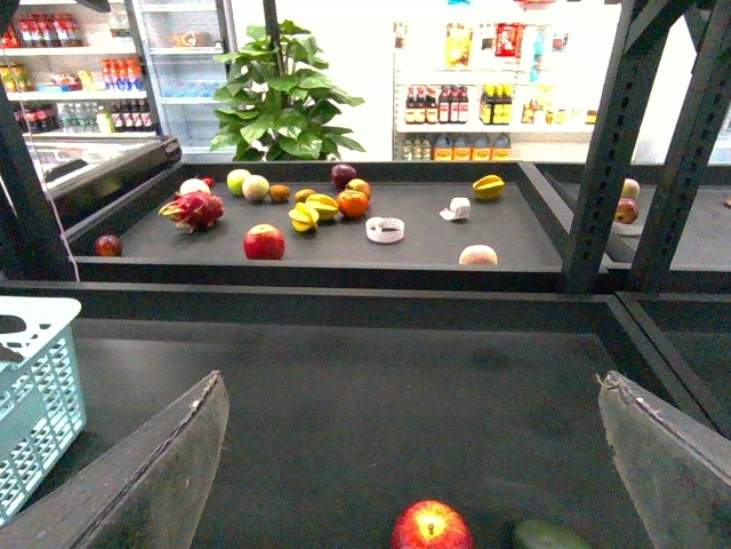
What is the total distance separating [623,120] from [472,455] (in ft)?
1.725

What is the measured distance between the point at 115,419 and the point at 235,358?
19.3 centimetres

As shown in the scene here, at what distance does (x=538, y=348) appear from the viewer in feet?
2.505

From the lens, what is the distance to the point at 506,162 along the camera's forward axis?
4.736 ft

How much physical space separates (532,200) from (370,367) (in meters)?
0.785

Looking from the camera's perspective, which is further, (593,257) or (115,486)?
(593,257)

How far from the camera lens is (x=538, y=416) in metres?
0.640

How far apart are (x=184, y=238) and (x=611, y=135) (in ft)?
3.146

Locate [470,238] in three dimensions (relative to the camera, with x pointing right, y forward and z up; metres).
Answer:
(0.255, 1.118, 0.103)

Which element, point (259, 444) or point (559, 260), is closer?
point (259, 444)

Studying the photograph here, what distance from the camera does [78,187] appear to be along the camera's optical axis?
1113 mm

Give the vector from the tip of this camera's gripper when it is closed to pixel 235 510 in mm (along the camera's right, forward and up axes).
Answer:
(-161, 430, -248)

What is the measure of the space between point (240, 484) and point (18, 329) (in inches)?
12.49

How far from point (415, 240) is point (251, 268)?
41.8 cm

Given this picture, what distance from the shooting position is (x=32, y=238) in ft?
2.850

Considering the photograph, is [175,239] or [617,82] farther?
[175,239]

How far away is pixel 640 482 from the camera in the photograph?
0.086 meters

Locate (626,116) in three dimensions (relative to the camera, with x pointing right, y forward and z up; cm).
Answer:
(38.1, 65.9, 24.0)

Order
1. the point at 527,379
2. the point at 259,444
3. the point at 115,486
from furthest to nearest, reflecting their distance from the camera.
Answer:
the point at 527,379 > the point at 259,444 > the point at 115,486

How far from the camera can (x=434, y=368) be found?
28.70 inches

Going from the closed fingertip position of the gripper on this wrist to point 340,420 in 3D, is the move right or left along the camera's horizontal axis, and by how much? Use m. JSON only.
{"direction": "left", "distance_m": 0.043}

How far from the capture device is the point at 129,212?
1.218 m

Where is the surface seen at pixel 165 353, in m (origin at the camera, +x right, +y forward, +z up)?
(-0.342, 0.771, -0.125)

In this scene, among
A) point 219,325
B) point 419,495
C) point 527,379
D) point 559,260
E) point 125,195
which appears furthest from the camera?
point 125,195

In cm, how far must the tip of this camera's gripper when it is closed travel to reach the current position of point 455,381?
63.4

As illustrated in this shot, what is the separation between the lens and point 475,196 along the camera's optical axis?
1.347m

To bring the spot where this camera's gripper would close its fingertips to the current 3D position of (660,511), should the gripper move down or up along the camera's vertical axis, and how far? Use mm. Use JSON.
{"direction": "down", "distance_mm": 19}
